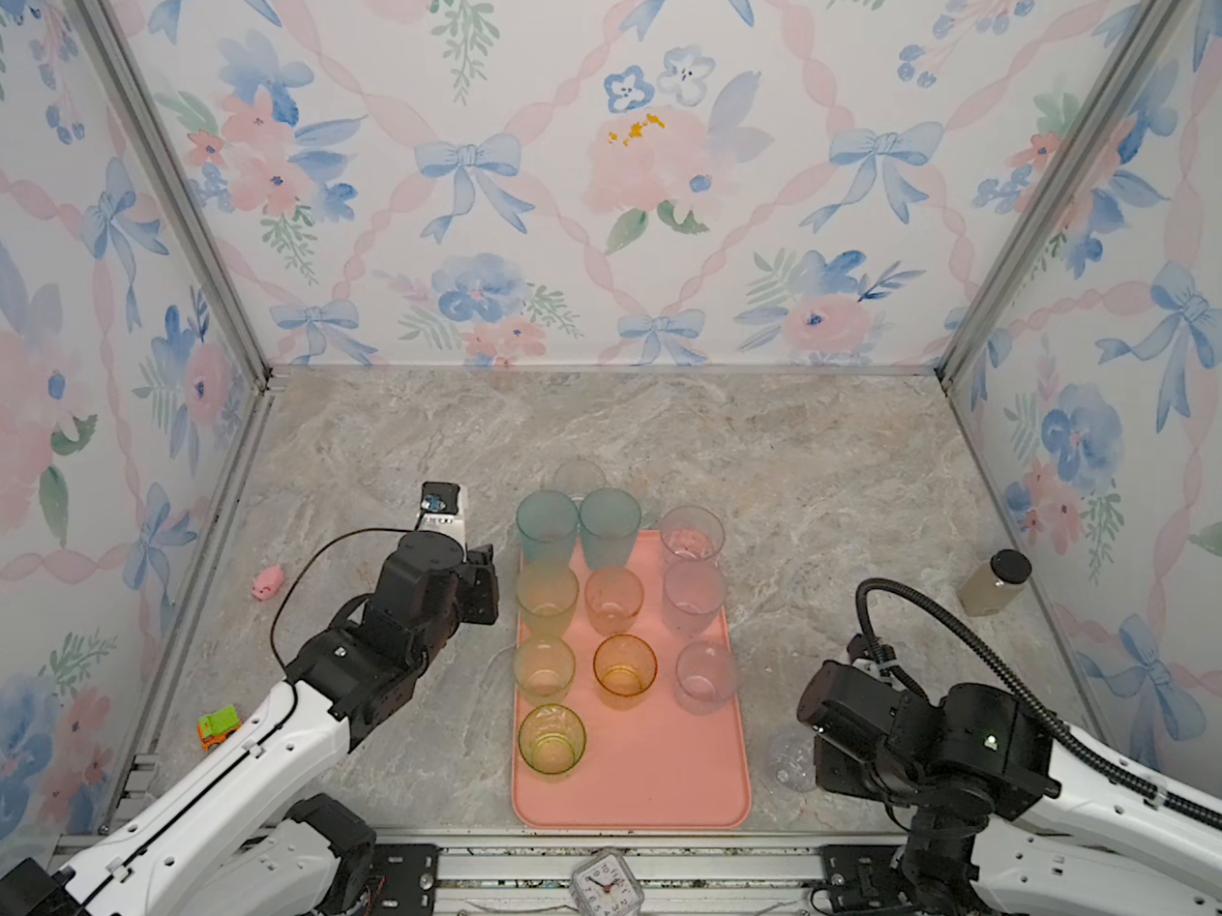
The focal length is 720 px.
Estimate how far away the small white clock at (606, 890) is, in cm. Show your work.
Physical span: about 7.2 cm
Edge pixels: (574, 906), (638, 874)
Apparent span = sqrt((638 - 574)^2 + (906 - 874)^2) = 72 px
Depth = focal length * physical span / apparent span = 720 * 7.2 / 72 = 72.0 cm
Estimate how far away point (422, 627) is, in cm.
60.8
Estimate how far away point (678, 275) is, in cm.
115.2
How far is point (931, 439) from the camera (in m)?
1.157
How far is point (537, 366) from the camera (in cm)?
127.4
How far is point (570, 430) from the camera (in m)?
1.171
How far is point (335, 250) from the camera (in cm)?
110.2
